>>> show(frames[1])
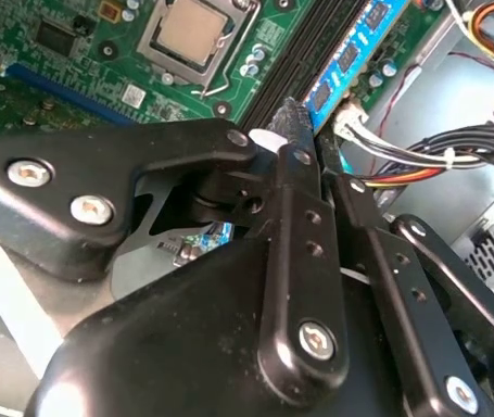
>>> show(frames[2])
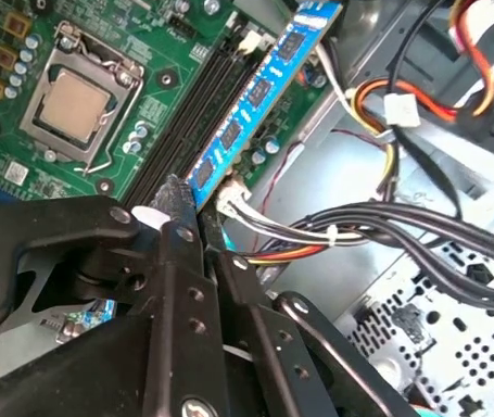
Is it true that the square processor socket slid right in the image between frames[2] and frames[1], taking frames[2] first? Yes
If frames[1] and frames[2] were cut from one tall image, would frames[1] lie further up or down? Down
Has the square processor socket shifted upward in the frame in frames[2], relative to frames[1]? No
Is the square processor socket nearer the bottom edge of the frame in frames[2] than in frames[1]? Yes
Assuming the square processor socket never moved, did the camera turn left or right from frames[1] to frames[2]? Right
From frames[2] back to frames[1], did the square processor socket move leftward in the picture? No
